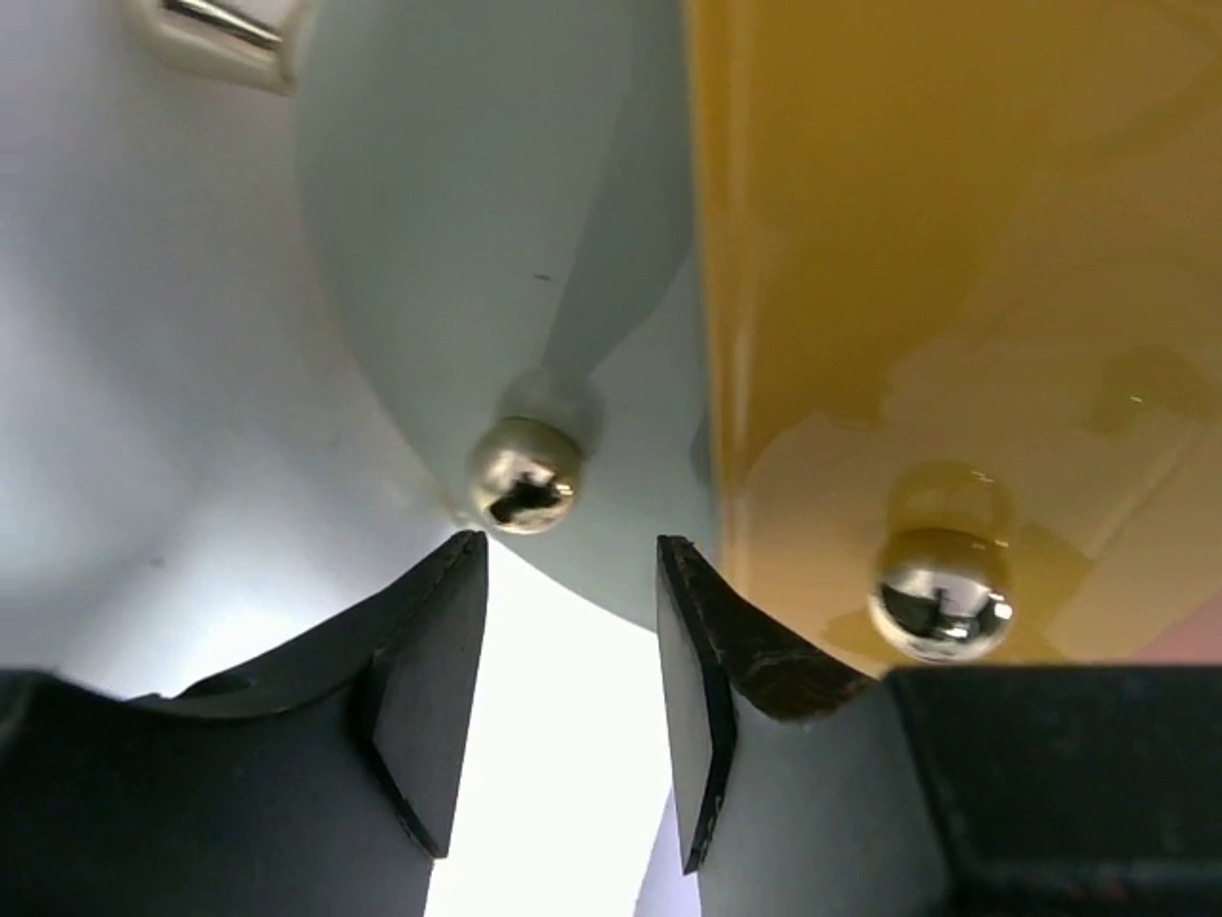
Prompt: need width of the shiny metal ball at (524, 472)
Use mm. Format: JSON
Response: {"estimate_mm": 21}

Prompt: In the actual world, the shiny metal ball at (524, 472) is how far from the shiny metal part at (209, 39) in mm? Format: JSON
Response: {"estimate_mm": 87}

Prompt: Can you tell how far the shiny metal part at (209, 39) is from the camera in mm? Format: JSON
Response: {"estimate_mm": 115}

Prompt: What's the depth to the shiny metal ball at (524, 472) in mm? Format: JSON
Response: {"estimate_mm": 143}

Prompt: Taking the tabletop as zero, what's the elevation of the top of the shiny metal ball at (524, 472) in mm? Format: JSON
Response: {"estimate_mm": 69}

